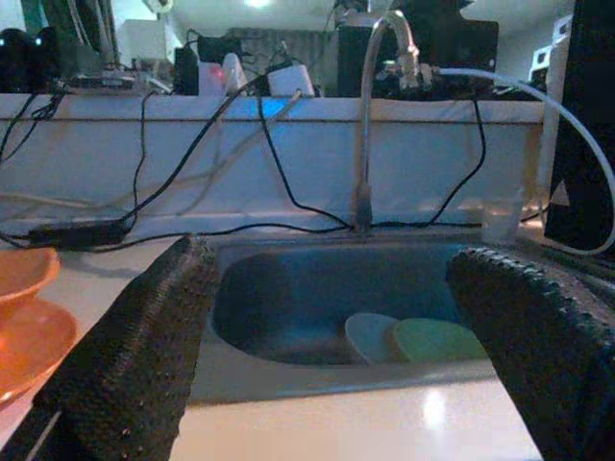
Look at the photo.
<question>Would you say point [130, 337] sits under 4 cm away from the camera?</question>
<answer>no</answer>
<question>Would you say point [185, 362] sits under 4.2 cm away from the camera?</question>
<answer>no</answer>
<question>Would you say point [21, 378] sits under 60 cm away from the camera?</question>
<answer>yes</answer>
<question>Would you say point [174, 84] sits under 170 cm away from the camera?</question>
<answer>yes</answer>
